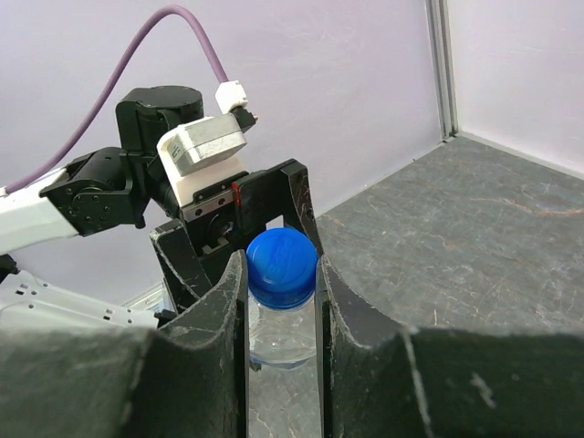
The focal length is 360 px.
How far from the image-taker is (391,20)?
0.739m

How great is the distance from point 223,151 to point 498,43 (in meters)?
0.697

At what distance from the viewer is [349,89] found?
30.69 inches

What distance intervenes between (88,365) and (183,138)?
0.669 feet

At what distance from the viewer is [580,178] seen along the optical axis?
62.8cm

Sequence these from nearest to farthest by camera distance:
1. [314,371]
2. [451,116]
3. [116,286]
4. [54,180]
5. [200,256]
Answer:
1. [200,256]
2. [54,180]
3. [314,371]
4. [116,286]
5. [451,116]

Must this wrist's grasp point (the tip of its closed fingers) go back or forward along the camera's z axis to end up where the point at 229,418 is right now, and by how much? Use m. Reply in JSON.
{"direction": "back", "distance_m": 0.078}

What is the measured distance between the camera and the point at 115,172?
1.083 ft

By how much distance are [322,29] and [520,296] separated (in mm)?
583

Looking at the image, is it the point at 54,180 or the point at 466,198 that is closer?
the point at 54,180

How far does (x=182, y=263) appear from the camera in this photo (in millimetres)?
243

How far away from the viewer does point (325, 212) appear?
832 mm

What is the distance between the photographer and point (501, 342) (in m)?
0.034

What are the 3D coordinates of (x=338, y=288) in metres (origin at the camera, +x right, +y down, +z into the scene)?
(0.014, 0.020, 0.105)

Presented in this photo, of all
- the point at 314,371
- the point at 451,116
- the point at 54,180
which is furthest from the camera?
the point at 451,116

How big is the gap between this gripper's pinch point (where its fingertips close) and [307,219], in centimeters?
15.5

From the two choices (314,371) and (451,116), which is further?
(451,116)

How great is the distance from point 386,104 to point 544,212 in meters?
0.402

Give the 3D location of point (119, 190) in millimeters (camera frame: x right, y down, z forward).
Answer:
(-157, -27, 326)

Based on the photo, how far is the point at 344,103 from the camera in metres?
0.790

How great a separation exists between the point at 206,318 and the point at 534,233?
0.645 m

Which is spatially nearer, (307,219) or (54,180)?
(307,219)

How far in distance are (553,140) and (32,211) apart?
82.9 centimetres

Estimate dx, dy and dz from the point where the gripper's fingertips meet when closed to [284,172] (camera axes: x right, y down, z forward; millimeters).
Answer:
(-3, -56, 136)

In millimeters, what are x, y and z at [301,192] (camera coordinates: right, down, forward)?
(9, -22, 295)

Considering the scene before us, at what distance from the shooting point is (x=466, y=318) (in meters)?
0.511

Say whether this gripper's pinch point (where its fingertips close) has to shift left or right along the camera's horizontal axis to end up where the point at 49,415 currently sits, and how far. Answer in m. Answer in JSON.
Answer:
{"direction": "left", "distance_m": 0.018}
